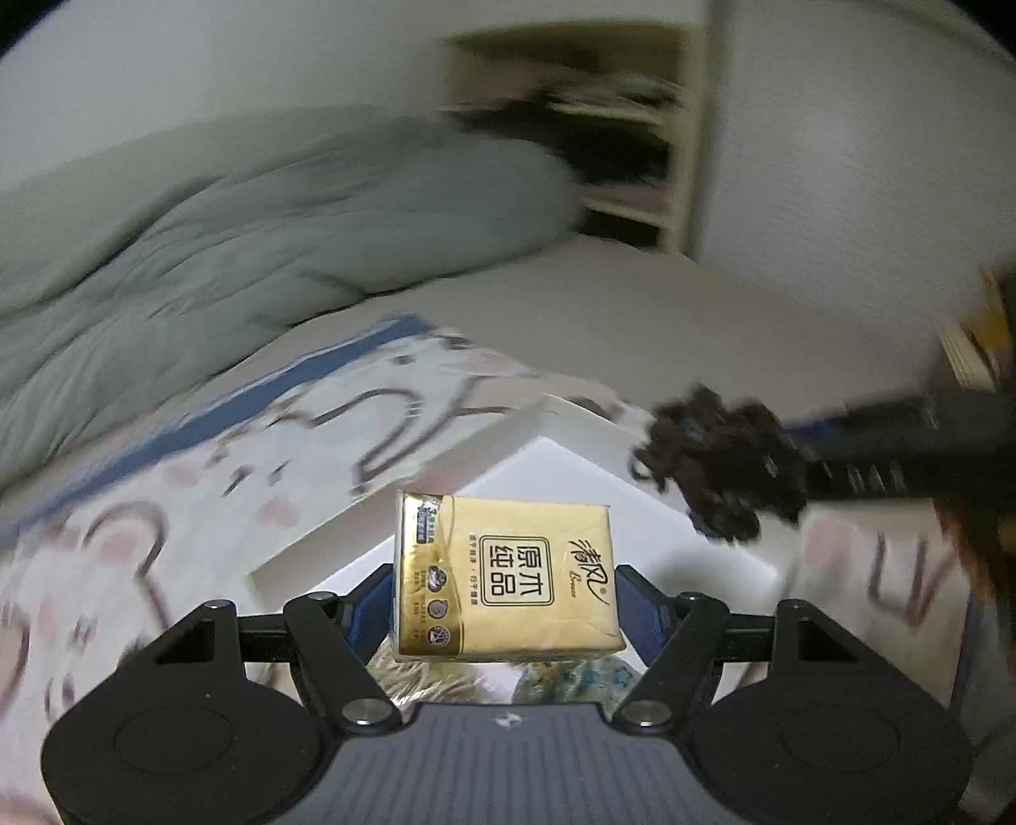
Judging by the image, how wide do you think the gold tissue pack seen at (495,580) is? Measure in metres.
approximately 0.063 metres
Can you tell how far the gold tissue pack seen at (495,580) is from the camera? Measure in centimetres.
approximately 13.2 centimetres
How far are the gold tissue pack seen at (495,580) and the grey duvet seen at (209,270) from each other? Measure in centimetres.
approximately 72.4 centimetres
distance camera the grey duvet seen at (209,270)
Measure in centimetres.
approximately 58.4 centimetres
